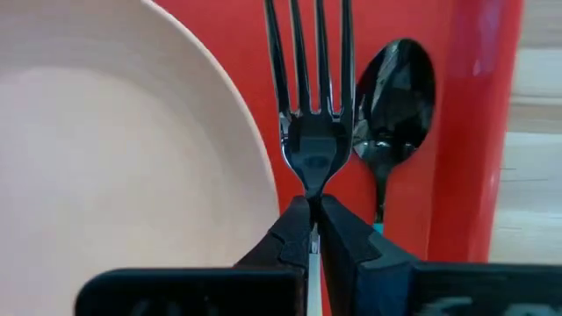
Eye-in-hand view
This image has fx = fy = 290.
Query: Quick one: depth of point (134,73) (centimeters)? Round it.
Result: I'd estimate 16 cm.
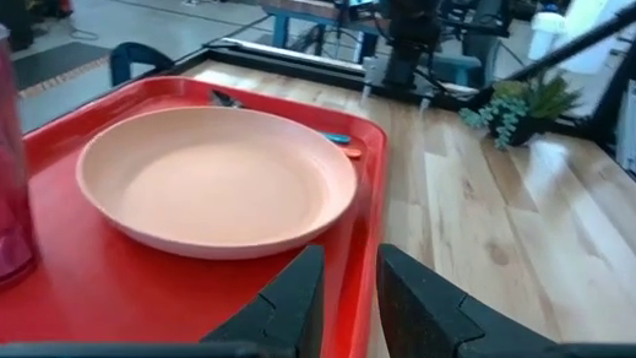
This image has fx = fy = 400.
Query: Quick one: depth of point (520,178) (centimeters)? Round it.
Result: I'd estimate 54 cm.
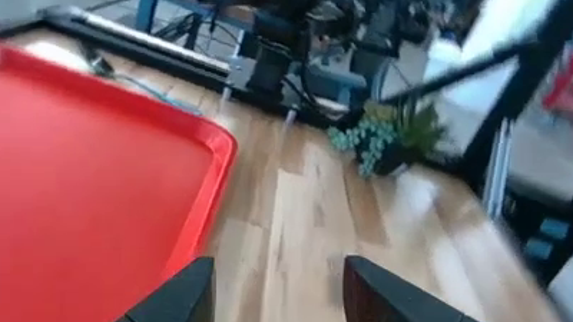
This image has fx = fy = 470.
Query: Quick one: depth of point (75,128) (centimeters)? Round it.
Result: I'd estimate 48 cm.
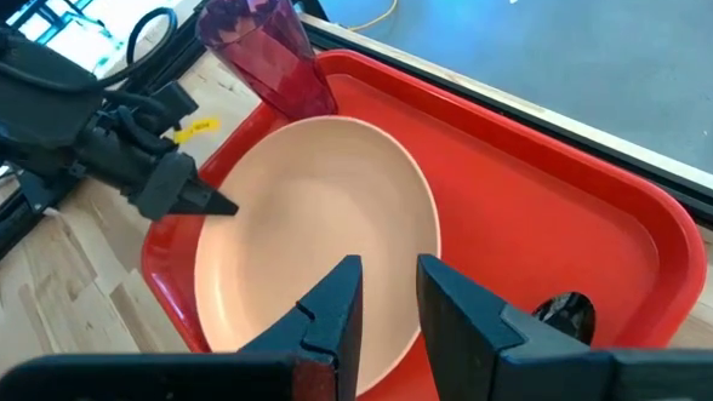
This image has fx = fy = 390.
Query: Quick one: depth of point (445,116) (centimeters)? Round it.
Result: I'd estimate 41 cm.
